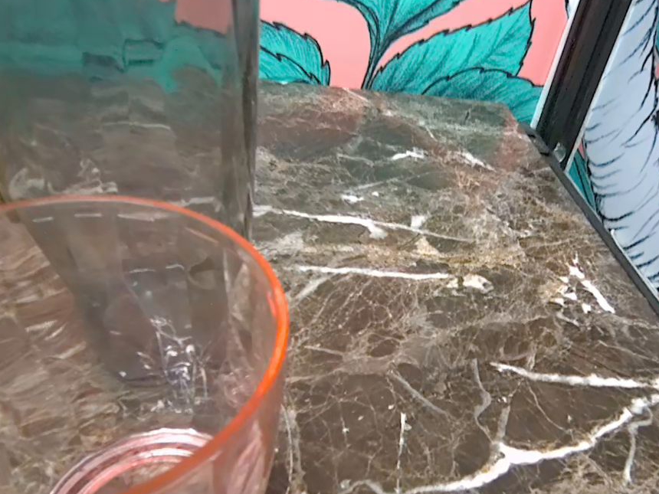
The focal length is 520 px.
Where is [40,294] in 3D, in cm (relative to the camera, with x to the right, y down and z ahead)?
(-7.1, 1.3, 15.0)

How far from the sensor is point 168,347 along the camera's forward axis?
0.171m

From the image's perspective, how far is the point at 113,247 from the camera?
0.498ft

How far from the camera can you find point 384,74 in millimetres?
456

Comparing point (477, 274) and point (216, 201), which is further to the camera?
point (477, 274)

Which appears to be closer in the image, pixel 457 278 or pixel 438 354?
pixel 438 354

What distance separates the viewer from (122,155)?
0.153 m

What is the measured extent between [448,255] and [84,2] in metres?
0.207

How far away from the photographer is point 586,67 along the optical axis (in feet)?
1.446

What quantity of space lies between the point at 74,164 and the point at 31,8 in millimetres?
37

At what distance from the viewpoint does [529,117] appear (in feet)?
1.601

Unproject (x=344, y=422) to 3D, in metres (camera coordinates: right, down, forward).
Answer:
(0.006, 0.067, 0.206)

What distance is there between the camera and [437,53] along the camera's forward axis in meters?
0.449

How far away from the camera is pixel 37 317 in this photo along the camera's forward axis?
0.498 ft

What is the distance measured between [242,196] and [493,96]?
359mm

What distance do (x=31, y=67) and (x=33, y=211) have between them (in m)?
0.030

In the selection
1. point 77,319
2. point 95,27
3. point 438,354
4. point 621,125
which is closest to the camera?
point 95,27

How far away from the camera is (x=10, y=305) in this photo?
0.146 meters

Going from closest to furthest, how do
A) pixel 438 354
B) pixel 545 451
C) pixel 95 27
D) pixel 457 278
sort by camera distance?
pixel 95 27, pixel 545 451, pixel 438 354, pixel 457 278

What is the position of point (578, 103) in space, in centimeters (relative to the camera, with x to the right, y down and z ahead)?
(22.5, -12.1, 45.4)

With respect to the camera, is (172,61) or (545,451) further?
(545,451)

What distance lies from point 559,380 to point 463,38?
1.004ft

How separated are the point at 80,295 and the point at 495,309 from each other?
187 millimetres
